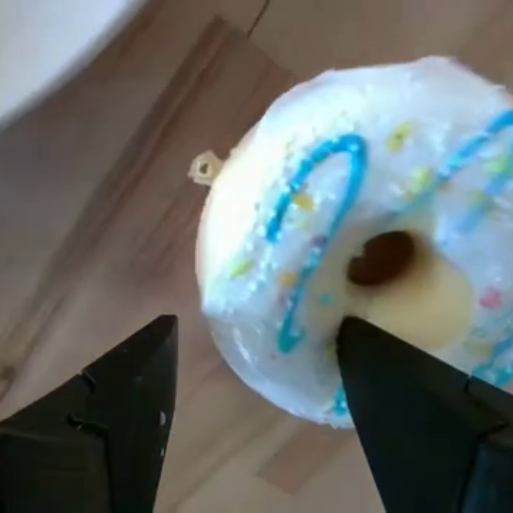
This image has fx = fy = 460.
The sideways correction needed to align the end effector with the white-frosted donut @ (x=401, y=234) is 3 cm right.
